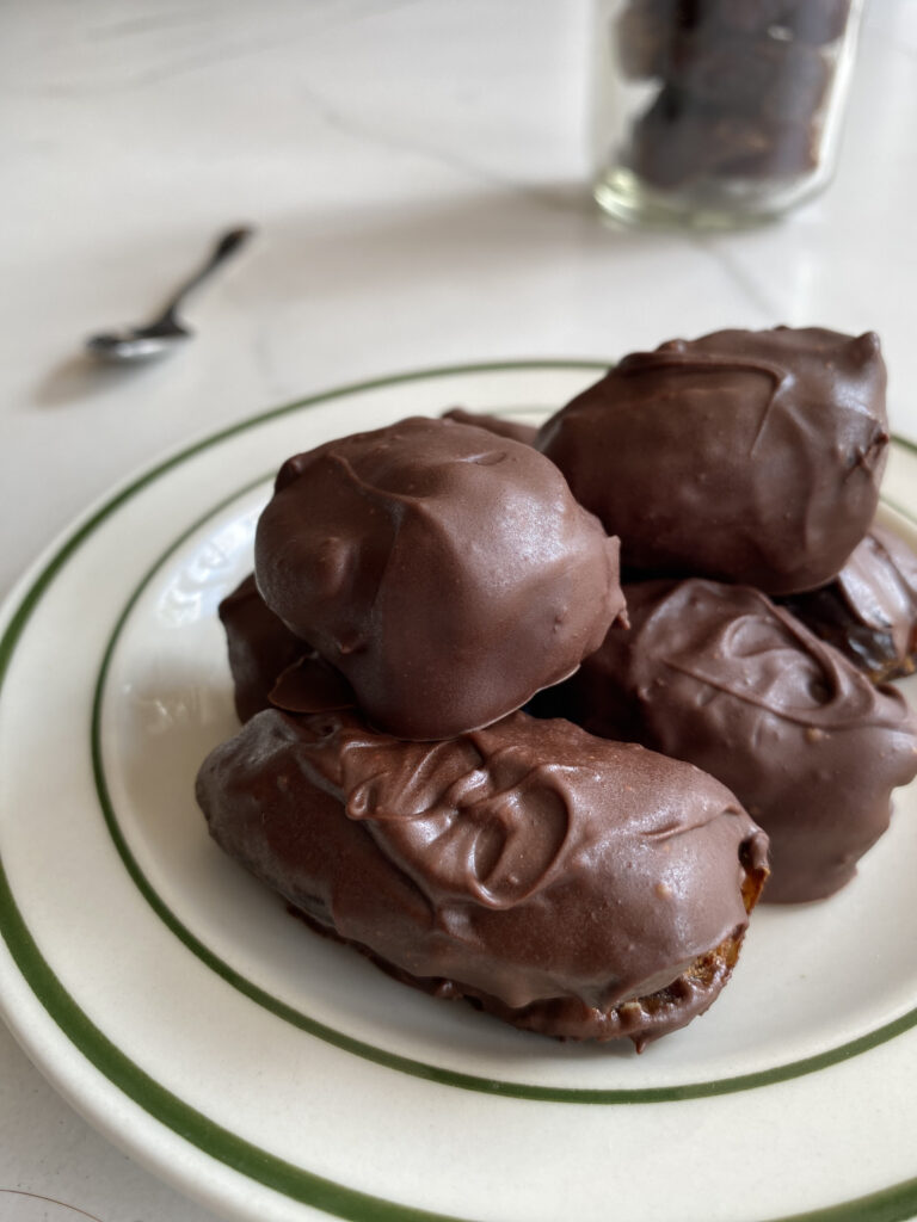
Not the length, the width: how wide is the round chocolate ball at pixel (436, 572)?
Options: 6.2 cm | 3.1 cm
3.1 cm
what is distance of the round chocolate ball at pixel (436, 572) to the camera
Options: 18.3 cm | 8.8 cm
18.3 cm
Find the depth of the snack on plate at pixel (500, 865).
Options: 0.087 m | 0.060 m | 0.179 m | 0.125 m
0.179 m
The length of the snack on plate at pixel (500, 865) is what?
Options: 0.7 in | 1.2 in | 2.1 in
2.1 in
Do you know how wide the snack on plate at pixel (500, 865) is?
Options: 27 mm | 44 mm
27 mm
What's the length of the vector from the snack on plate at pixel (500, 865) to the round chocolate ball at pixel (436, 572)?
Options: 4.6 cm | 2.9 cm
2.9 cm
